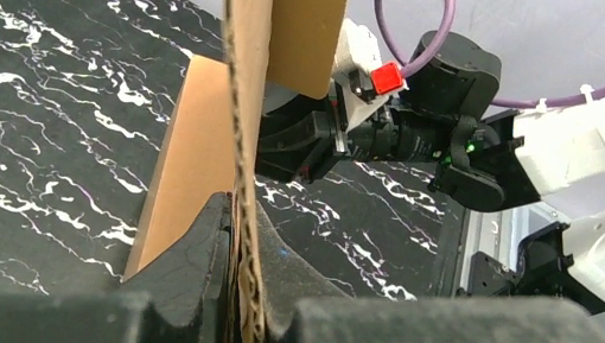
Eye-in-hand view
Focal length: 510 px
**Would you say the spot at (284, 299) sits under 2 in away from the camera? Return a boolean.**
false

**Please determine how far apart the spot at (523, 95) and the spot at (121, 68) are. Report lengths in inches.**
roughly 21 in

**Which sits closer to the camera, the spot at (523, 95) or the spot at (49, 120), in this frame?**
the spot at (49, 120)

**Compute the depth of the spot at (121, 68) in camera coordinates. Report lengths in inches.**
roughly 24 in

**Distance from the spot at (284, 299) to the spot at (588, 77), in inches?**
roughly 29 in

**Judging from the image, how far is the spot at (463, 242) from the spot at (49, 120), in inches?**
roughly 21 in

